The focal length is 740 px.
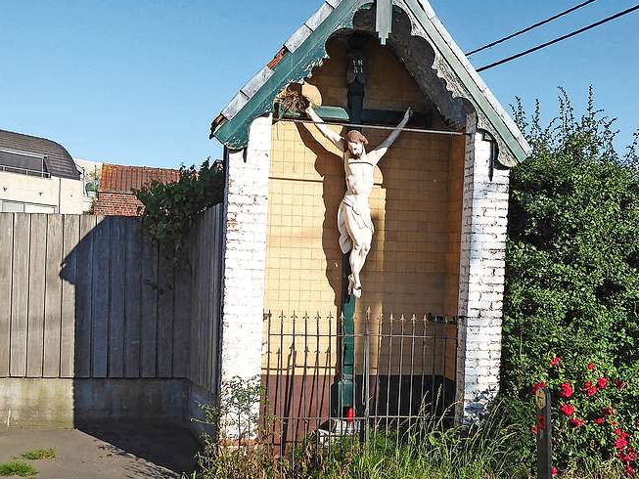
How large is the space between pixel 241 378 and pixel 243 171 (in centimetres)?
183

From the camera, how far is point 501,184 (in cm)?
695

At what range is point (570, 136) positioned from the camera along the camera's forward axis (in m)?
7.43

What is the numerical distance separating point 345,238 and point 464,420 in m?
2.07

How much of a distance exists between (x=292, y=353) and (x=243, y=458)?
5.05 ft

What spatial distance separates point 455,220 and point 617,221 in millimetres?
1529

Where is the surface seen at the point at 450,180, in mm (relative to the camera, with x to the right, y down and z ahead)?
(1371, -616, 7750)

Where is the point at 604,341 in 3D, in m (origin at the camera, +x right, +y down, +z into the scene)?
(2.60, 0.94, 6.71)

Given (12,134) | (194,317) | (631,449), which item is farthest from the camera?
(12,134)

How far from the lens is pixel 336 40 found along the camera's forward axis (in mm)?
7564

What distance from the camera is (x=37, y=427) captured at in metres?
8.36

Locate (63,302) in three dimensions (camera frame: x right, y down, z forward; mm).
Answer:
(-2976, 734, 8504)

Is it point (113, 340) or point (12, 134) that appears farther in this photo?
point (12, 134)

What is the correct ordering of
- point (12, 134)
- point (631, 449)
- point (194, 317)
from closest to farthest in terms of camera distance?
point (631, 449)
point (194, 317)
point (12, 134)

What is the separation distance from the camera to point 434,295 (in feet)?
25.3

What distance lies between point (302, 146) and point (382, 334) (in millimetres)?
2088

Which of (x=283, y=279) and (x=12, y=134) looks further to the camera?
(x=12, y=134)

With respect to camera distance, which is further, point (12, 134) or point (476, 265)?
point (12, 134)

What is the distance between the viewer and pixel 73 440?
787 cm

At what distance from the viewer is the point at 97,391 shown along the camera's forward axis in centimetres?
852

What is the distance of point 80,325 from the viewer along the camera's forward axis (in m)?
8.52

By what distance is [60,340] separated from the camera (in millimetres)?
8459

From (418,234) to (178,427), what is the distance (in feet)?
11.7
